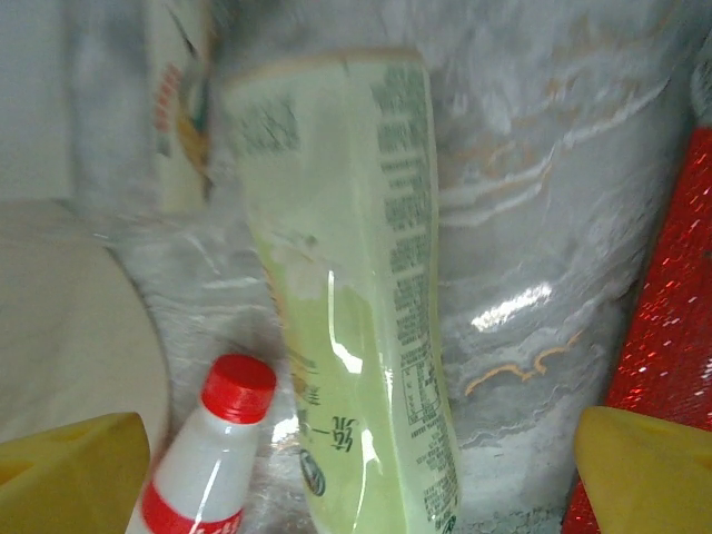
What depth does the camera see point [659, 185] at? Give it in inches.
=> Estimated at 6.6 inches.
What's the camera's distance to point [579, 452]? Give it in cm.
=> The camera is 9.4 centimeters from point [579, 452].
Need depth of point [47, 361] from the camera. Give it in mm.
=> It's 215 millimeters away.
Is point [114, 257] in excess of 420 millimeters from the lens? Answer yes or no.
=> No
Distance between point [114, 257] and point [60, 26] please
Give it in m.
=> Somewhere around 0.096 meters.
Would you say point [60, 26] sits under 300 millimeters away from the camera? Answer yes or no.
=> Yes
